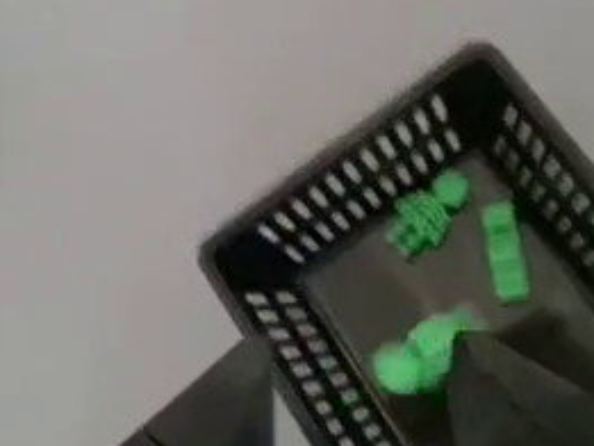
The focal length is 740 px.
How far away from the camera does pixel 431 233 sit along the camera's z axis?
0.895 ft

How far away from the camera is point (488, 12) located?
0.294 meters

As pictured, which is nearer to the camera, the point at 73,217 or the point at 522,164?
the point at 522,164

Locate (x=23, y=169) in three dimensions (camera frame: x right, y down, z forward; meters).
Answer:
(-0.123, -0.024, 0.333)

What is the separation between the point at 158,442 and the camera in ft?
0.230

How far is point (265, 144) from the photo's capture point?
306 millimetres

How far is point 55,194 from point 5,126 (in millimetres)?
44

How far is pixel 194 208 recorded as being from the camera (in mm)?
308

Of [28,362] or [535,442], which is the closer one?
[535,442]

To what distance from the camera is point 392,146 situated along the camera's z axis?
25.6 centimetres

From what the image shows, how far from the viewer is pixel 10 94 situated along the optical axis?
34.3cm

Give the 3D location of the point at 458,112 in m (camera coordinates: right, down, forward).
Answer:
(0.055, -0.038, 0.257)

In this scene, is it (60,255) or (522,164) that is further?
(60,255)

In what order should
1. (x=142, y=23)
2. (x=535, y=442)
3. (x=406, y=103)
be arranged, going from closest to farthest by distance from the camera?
(x=535, y=442)
(x=406, y=103)
(x=142, y=23)

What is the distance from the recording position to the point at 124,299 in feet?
1.010

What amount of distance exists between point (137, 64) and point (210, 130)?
0.049m

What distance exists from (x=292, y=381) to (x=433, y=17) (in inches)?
6.26

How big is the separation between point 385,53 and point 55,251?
0.163 metres

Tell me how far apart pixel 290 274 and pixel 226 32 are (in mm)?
114

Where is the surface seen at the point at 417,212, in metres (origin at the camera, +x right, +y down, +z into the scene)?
(0.044, -0.004, 0.273)

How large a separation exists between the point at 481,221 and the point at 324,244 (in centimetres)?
5.8

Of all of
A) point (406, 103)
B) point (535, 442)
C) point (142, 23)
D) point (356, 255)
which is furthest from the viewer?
point (142, 23)

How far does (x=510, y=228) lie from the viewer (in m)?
0.263
